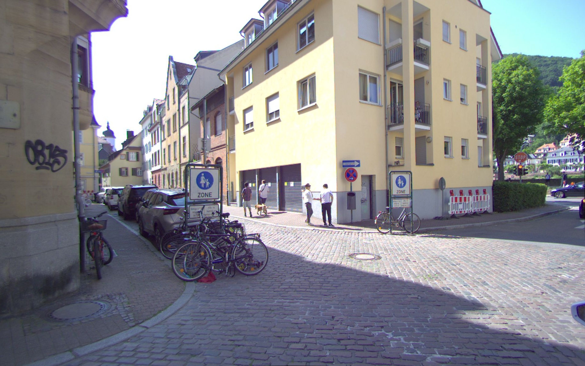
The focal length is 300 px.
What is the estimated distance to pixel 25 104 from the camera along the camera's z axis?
3893mm

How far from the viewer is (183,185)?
693 cm

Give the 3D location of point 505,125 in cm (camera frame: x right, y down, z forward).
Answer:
(2687, -729, 3831)

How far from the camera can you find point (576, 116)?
33094mm

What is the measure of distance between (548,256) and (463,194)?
954cm

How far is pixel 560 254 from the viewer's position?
6.58m

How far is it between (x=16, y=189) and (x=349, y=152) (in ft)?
36.1

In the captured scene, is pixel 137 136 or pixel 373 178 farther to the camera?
pixel 137 136

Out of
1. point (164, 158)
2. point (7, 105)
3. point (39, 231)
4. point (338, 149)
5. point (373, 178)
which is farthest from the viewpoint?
point (164, 158)

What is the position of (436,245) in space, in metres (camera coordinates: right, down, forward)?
(3.70, 1.50, 7.83)

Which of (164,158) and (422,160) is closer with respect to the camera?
(422,160)

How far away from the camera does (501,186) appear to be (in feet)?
56.7

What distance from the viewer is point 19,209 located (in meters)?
3.81

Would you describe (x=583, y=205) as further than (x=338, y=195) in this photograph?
Yes

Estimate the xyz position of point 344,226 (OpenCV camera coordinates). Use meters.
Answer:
(1.90, 1.52, 11.48)

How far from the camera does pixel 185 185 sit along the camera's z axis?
6.94m

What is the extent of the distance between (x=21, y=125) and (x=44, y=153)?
462 millimetres

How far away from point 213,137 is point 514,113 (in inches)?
1451

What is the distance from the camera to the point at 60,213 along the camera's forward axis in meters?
4.37

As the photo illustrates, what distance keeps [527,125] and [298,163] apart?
39.2 m

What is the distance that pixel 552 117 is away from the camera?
3400 cm

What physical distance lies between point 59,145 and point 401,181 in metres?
9.61

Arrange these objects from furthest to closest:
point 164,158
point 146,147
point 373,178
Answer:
point 146,147, point 164,158, point 373,178
